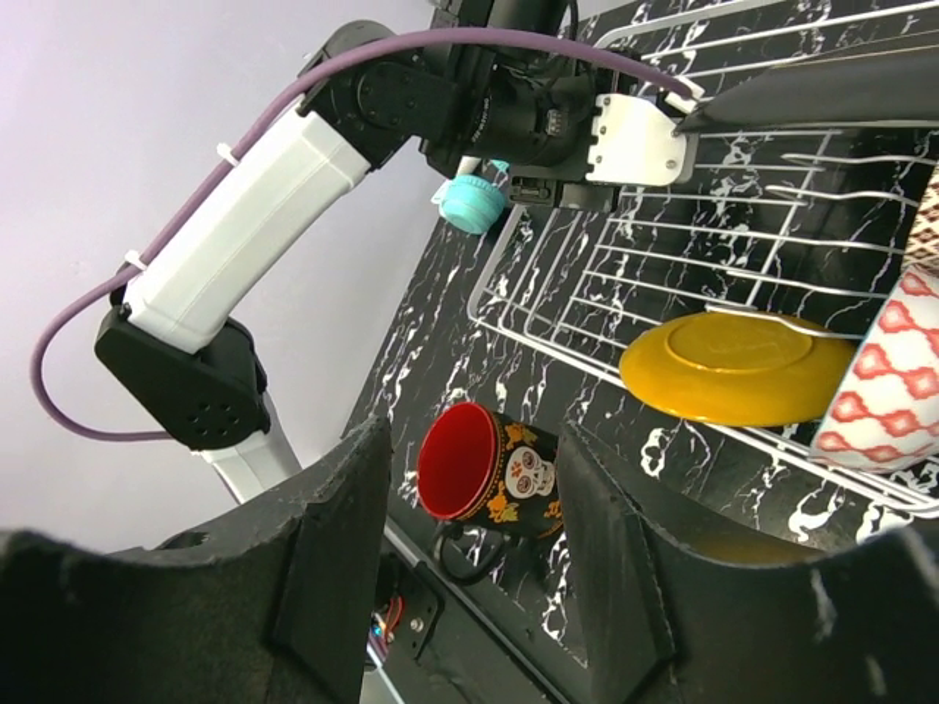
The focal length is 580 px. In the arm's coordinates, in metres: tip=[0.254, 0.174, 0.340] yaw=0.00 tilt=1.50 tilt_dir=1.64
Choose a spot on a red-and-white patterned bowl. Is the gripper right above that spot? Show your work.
Red-and-white patterned bowl: at (878, 426)
Where the gripper would land: (879, 602)
Offset right in the picture ≈ 0.054 m
Offset up in the picture ≈ 0.054 m
Picture right, in the arm's axes = (cos(yaw), sin(yaw)) = (cos(0.00), sin(0.00)) = (1.000, 0.000)
Picture up, in the arm's axes = (-sin(yaw), cos(yaw)) = (0.000, 1.000)
Move = offset right × picture right + offset up × picture up = 0.054 × (1.000, 0.000) + 0.054 × (0.000, 1.000) = (0.054, 0.054) m
Target = tip + move = (0.254, 0.174) + (0.054, 0.054) = (0.308, 0.228) m
Length of the move = √(0.054² + 0.054²) = 0.076 m
Lined up (within 0.02 m)? 0.076 ≥ 0.02, so no
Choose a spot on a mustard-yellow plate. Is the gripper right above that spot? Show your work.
Mustard-yellow plate: at (712, 367)
Where the gripper would land: (879, 602)
Offset right in the picture ≈ -0.014 m
Offset up in the picture ≈ 0.121 m
Picture right, in the arm's axes = (cos(yaw), sin(yaw)) = (cos(0.00), sin(0.00)) = (1.000, 0.000)
Picture up, in the arm's axes = (-sin(yaw), cos(yaw)) = (0.000, 1.000)
Move = offset right × picture right + offset up × picture up = -0.014 × (1.000, 0.000) + 0.121 × (0.000, 1.000) = (-0.014, 0.121) m
Target = tip + move = (0.254, 0.174) + (-0.014, 0.121) = (0.240, 0.295) m
Length of the move = √((-0.014)² + 0.121²) = 0.122 m
Lined up (within 0.02 m)? 0.122 ≥ 0.02, so no
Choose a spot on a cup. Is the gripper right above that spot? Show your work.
Cup: at (487, 475)
Where the gripper would land: (879, 602)
Offset right in the picture ≈ -0.209 m
Offset up in the picture ≈ 0.113 m
Picture right, in the arm's axes = (cos(yaw), sin(yaw)) = (cos(0.00), sin(0.00)) = (1.000, 0.000)
Picture up, in the arm's axes = (-sin(yaw), cos(yaw)) = (0.000, 1.000)
Move = offset right × picture right + offset up × picture up = -0.209 × (1.000, 0.000) + 0.113 × (0.000, 1.000) = (-0.209, 0.113) m
Target = tip + move = (0.254, 0.174) + (-0.209, 0.113) = (0.045, 0.287) m
Length of the move = √((-0.209)² + 0.113²) = 0.238 m
Lined up (within 0.02 m)? 0.238 ≥ 0.02, so no
